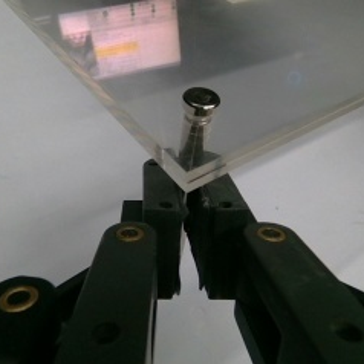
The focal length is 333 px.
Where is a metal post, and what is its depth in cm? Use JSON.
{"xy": [195, 127], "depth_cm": 9.2}
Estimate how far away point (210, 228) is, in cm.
8.3
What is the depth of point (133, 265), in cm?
6.5
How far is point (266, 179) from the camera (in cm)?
19.0
